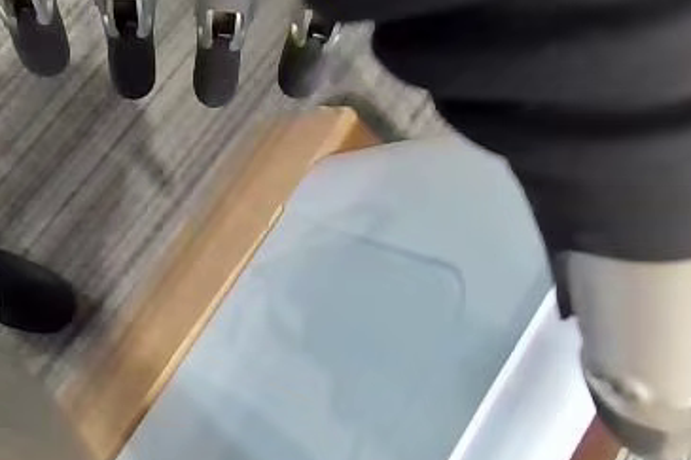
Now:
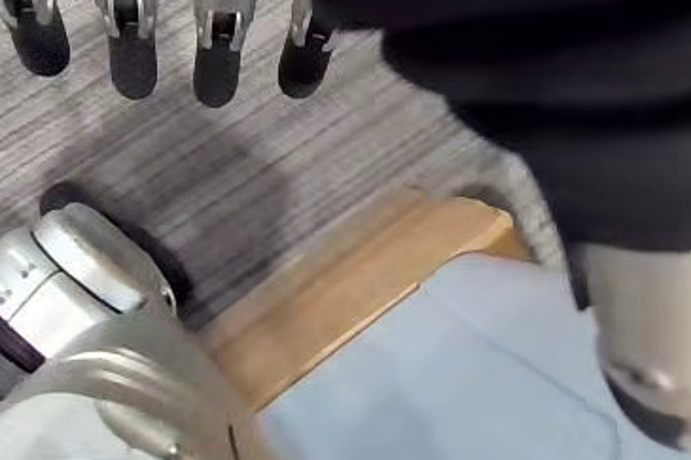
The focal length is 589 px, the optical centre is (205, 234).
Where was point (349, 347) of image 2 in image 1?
[233, 291]
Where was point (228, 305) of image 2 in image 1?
[125, 294]
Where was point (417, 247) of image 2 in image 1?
[279, 169]
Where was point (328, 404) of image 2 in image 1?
[221, 356]
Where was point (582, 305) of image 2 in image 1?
on the gripper
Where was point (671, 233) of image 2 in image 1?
on the gripper
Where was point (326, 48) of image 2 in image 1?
on the gripper
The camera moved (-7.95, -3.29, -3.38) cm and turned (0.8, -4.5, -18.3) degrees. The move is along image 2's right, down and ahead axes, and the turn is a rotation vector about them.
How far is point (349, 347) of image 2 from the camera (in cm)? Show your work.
In image 1: (233, 291)
Lens distortion: small
Without the rotation = (233, 291) rotated by (-0.8, 4.5, 18.3) degrees = (258, 313)
Disparity in x = 258 - 349 = -91 px
Pixels from centre = 258 - 205 = 53 px
Depth = (focal length * move right - pixels from centre * move ahead) / disparity = (589 * (-7.95) - 53 * (-3.38)) / (-91) = (-4682.55 - (-179.14)) / (-91) = -4503.41 / (-91) = 49.5 cm
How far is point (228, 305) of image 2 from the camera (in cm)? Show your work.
In image 1: (125, 294)
Lens distortion: small
Without the rotation = (125, 294) rotated by (-0.8, 4.5, 18.3) degrees = (155, 281)
Disparity in x = 155 - 228 = -73 px
Pixels from centre = 155 - 205 = -50 px
Depth = (focal length * move right - pixels from centre * move ahead) / disparity = (589 * (-7.95) - (-50) * (-3.38)) / (-73) = (-4682.55 - 169) / (-73) = -4851.55 / (-73) = 66.5 cm
